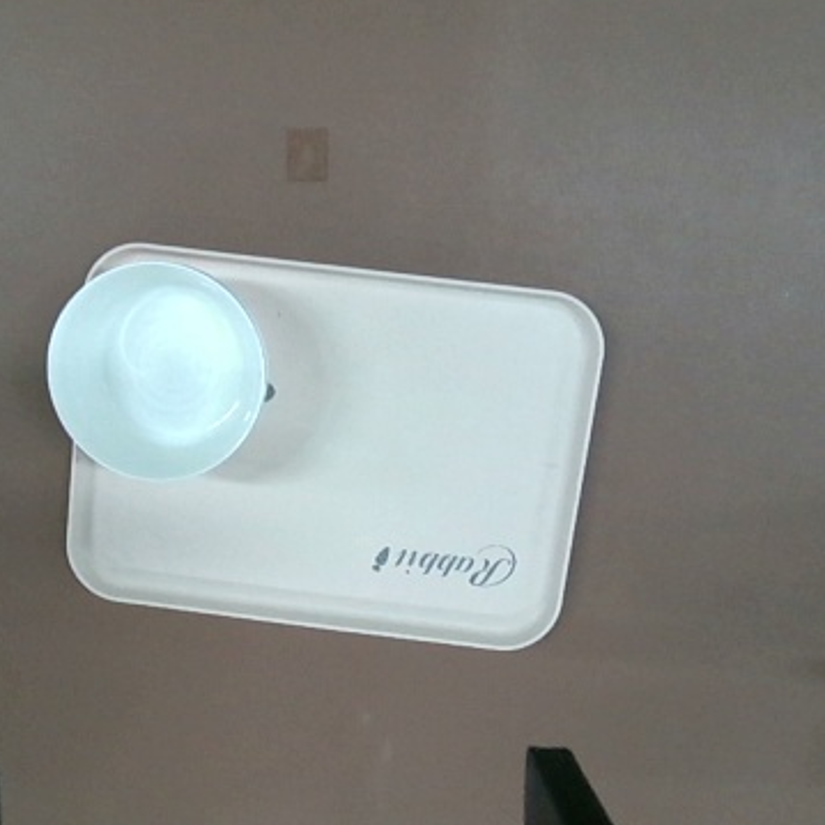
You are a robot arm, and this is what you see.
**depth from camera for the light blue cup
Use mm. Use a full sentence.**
The estimated depth of the light blue cup from the camera is 521 mm.

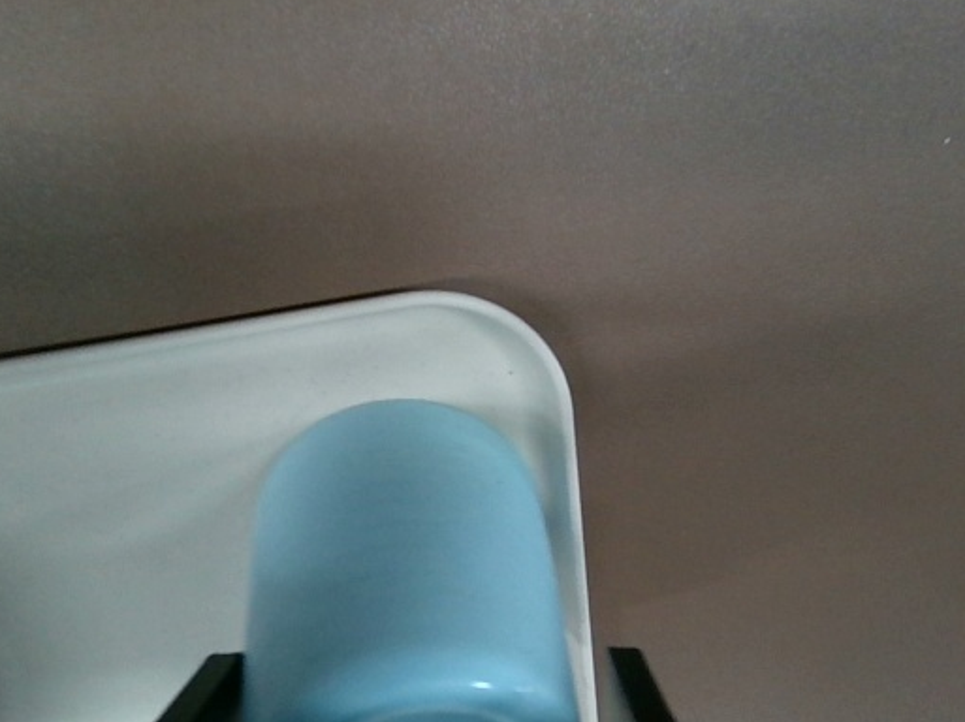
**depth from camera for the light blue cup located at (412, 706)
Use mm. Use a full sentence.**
The estimated depth of the light blue cup from the camera is 110 mm.

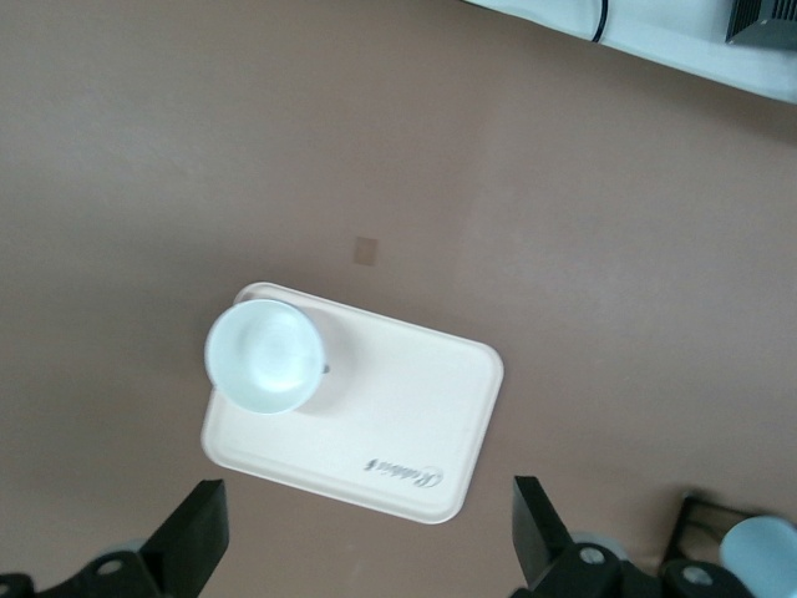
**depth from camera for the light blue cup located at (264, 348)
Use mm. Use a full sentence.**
The estimated depth of the light blue cup located at (264, 348) from the camera is 529 mm.

